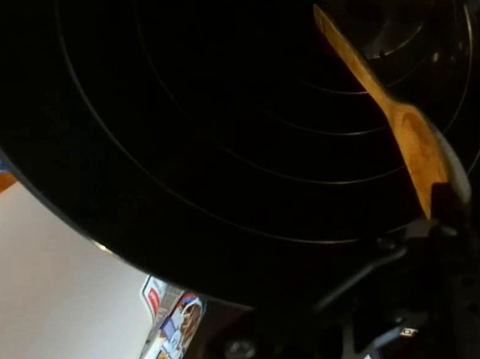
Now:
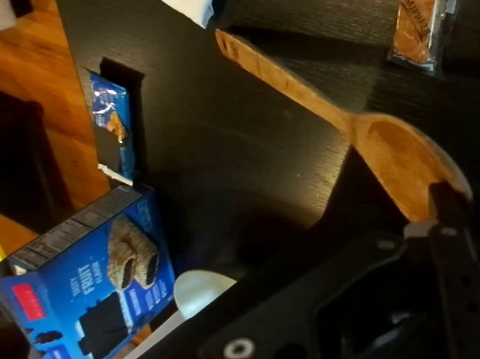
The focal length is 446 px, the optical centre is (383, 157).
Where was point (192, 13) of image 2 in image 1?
out of view
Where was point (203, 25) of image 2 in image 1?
out of view
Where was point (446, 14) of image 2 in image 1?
out of view
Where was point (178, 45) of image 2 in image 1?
out of view
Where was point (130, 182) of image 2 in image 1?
out of view
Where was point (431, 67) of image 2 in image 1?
out of view
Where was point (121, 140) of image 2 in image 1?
out of view
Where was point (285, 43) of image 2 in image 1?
out of view
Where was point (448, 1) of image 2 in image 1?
out of view
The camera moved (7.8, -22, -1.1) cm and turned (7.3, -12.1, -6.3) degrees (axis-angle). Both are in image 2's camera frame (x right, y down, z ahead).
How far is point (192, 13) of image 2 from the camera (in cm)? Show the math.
Match in image 1: out of view, so can't triangulate
Depth ≈ 36.4 cm
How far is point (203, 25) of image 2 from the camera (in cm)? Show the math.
Match in image 1: out of view, so can't triangulate
Depth ≈ 37.2 cm
